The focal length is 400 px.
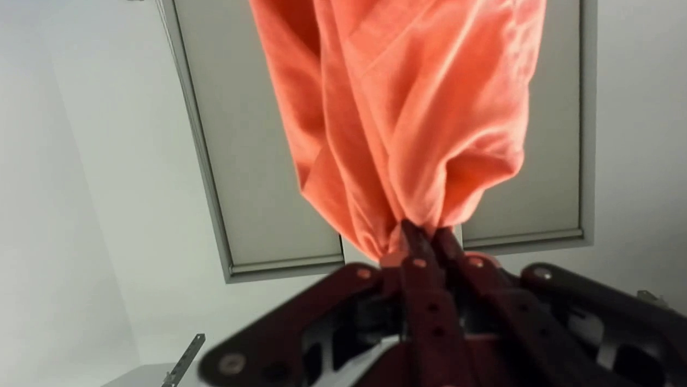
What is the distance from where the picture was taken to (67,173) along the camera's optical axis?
5.862 feet

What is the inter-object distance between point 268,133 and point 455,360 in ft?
5.527

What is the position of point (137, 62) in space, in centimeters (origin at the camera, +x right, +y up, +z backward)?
(-97.1, 61.6, -189.8)

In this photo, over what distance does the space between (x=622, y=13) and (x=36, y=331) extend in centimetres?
256.4

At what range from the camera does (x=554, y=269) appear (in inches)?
4.67

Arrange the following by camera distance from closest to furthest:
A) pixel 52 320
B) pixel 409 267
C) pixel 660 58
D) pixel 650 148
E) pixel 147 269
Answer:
pixel 409 267, pixel 660 58, pixel 650 148, pixel 52 320, pixel 147 269

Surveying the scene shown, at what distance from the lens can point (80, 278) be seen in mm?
1844

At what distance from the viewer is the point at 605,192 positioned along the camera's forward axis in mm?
1652

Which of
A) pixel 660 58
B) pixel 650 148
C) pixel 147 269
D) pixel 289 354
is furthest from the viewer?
pixel 147 269

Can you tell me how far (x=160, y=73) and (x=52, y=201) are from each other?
738 millimetres

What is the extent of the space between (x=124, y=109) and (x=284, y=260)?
1.016 meters

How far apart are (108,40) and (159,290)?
1229mm

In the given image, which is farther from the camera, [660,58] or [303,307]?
[660,58]

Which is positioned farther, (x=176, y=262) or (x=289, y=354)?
(x=176, y=262)

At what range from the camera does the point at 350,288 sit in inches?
4.39

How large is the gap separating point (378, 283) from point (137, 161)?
2.026 m

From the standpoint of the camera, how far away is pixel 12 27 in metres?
1.607

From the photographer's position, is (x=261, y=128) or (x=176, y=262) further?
(x=176, y=262)

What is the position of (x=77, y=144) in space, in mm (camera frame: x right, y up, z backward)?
(-1221, 224, -1853)

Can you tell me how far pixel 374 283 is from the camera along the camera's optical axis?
4.58 inches

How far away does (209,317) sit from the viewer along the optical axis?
2.078 meters

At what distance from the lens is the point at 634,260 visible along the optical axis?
5.801ft

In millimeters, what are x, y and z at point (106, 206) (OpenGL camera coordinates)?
(-1134, -63, -1929)
